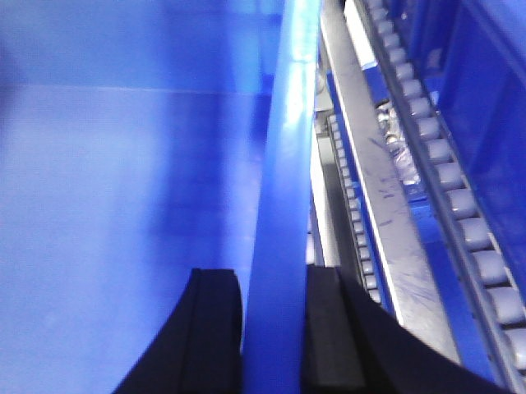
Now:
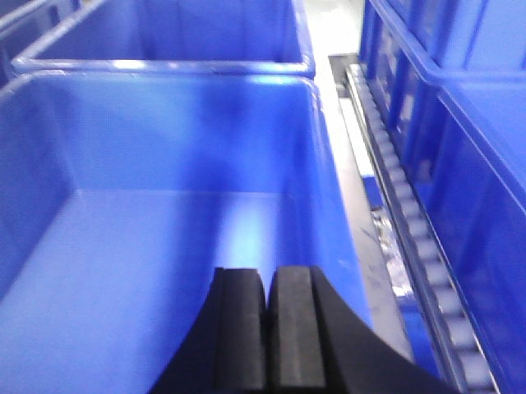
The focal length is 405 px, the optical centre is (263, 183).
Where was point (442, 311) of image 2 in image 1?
[456, 213]
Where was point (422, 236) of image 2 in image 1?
[433, 137]
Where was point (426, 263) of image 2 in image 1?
[439, 165]
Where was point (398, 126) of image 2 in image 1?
[404, 13]
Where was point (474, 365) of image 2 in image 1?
[490, 262]
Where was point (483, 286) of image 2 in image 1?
[499, 183]
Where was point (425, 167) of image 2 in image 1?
[435, 58]
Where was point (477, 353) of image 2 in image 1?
[492, 250]
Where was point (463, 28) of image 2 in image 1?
out of view
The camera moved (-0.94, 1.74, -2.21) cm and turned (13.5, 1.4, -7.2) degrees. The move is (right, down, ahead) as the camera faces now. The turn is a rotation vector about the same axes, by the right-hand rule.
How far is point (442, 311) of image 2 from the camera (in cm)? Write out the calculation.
In image 1: (456, 213)
Lens distortion: small
Corrected for the turn = (456, 213) rotated by (-13.5, -1.4, 7.2) degrees = (442, 336)
Disparity in y = 336 - 311 = 25 px
Pixels from centre = 336 - 183 = 153 px
Depth = (focal length × move down - pixels from centre × move ahead) / disparity = (405 × 1.74 - 153 × (-2.21)) / 25 = (704.7 - (-338.13)) / 25 = 1042.83 / 25 = 41.7 cm
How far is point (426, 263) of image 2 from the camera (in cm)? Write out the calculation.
In image 1: (439, 165)
Lens distortion: small
Corrected for the turn = (439, 165) rotated by (-13.5, -1.4, 7.2) degrees = (426, 283)
Disparity in y = 283 - 263 = 20 px
Pixels from centre = 283 - 183 = 100 px
Depth = (focal length × move down - pixels from centre × move ahead) / disparity = (405 × 1.74 - 100 × (-2.21)) / 20 = (704.7 - (-221)) / 20 = 925.7 / 20 = 46.3 cm
